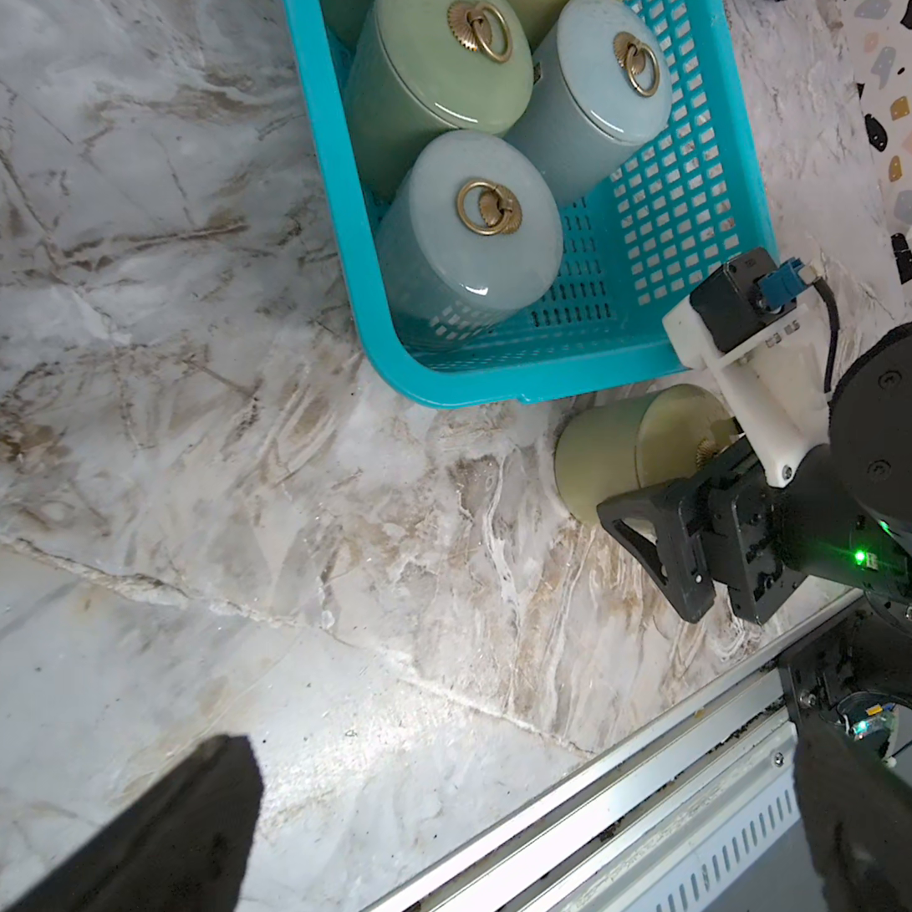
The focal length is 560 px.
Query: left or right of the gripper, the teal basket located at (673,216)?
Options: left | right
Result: right
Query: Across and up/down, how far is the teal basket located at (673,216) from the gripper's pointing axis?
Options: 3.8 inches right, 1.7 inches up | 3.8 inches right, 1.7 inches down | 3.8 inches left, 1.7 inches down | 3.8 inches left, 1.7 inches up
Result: 3.8 inches right, 1.7 inches up
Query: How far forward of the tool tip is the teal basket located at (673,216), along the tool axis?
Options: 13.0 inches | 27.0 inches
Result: 13.0 inches
